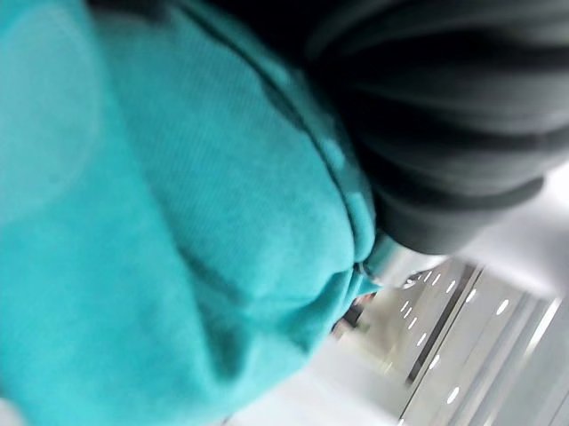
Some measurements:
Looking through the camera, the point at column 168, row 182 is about 6.5 cm away.
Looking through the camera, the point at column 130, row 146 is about 6.1 cm away.
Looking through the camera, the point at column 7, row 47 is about 4.7 cm away.
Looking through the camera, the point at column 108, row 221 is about 6.3 cm away.
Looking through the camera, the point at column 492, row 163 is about 7.3 cm away.
